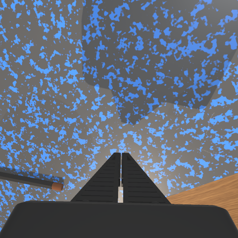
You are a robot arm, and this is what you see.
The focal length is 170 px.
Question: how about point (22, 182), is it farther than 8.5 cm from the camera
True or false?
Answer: true

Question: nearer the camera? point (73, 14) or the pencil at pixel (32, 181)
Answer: point (73, 14)

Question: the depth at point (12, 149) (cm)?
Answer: 18.5 cm

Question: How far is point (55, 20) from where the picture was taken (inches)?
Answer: 5.4 in

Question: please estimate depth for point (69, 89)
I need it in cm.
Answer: 15.3 cm

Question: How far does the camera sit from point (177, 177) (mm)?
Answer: 159 mm

